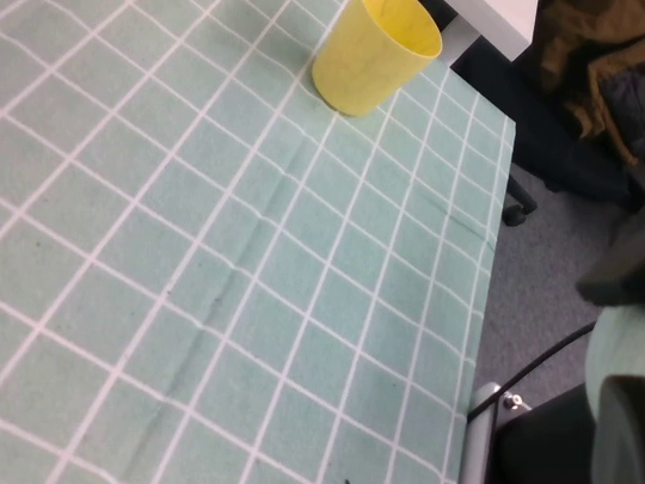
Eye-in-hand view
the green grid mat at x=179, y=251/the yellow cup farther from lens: The yellow cup
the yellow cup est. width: 6.7 cm
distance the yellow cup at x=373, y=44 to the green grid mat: 20.7 cm
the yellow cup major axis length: 10.2 cm
